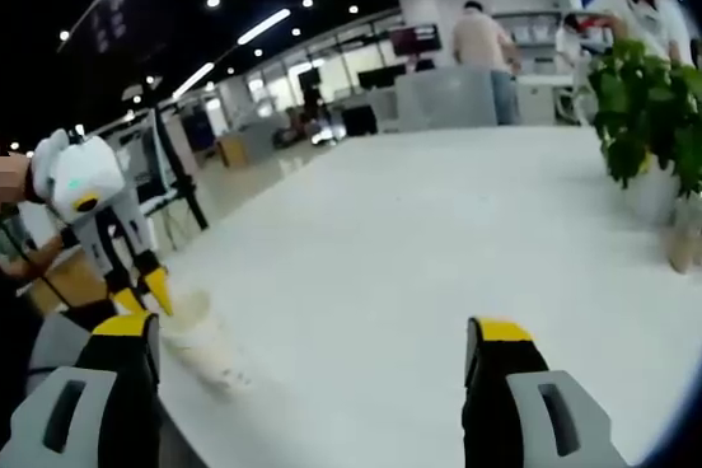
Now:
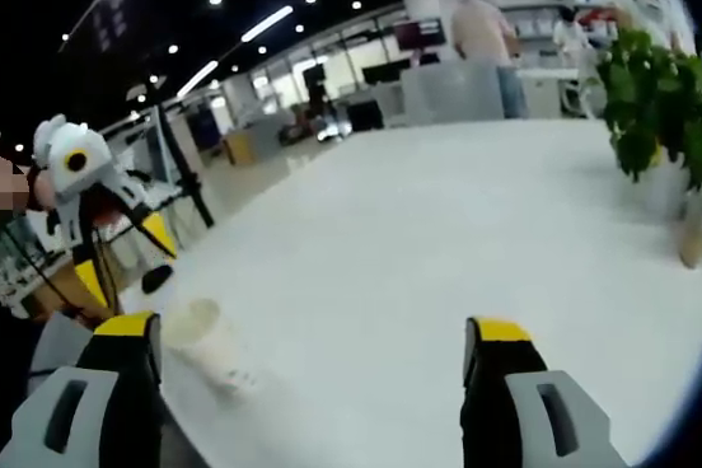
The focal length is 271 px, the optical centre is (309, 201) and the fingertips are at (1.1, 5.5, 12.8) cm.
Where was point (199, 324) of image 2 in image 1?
[194, 324]
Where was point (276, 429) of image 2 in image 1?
[269, 426]
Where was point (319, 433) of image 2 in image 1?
[312, 430]
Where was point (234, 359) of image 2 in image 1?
[228, 359]
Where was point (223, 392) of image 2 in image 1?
[216, 389]
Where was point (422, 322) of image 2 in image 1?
[416, 325]
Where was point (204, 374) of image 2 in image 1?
[198, 372]
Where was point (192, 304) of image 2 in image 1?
[187, 304]
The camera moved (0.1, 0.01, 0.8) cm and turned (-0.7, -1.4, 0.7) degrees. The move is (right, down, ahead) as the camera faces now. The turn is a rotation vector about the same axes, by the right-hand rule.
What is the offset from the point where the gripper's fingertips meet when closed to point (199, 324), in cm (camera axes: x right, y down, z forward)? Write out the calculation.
In image 1: (194, 324)
Lens distortion: too large to triangulate
Estimated depth ~ 23.7 cm
Right of the camera ~ -11.2 cm
Down from the camera ~ 12.5 cm
Offset = (right, down, depth) - fingertips = (-11.2, 12.5, 23.7) - (1.1, 5.5, 12.8) = (-12.3, 7.0, 10.9) cm
Would the fingertips close on that exact spot? no
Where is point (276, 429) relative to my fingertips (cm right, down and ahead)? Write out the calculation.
In image 1: (269, 426)
Lens distortion: too large to triangulate
Estimated depth ~ 19.9 cm
Right of the camera ~ -3.3 cm
Down from the camera ~ 23.0 cm
Offset = (right, down, depth) - fingertips = (-3.3, 23.0, 19.9) - (1.1, 5.5, 12.8) = (-4.4, 17.5, 7.1) cm
Would the fingertips close on that exact spot? no
